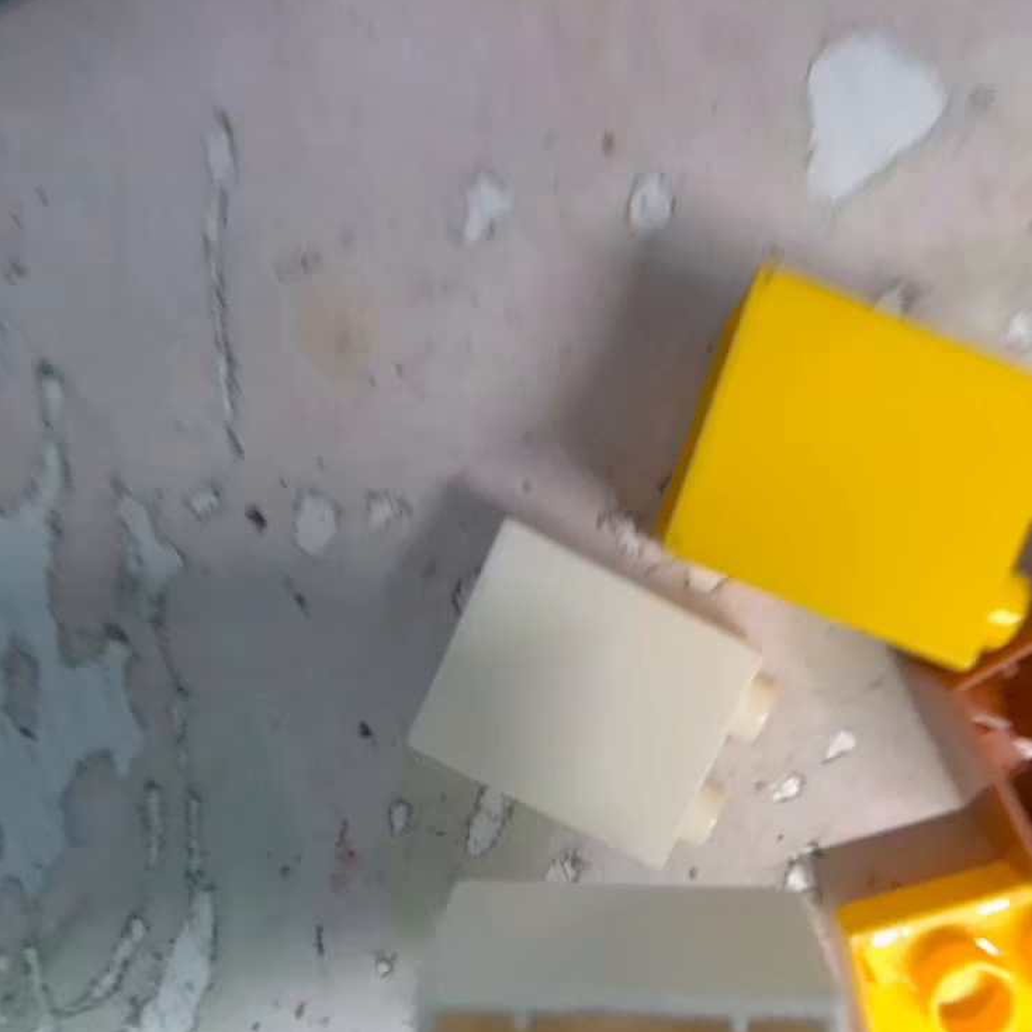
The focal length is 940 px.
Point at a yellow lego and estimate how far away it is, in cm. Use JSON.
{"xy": [879, 452], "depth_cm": 10.2}
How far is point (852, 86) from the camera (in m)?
0.125
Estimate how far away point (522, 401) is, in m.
0.131
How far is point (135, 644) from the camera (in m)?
0.137
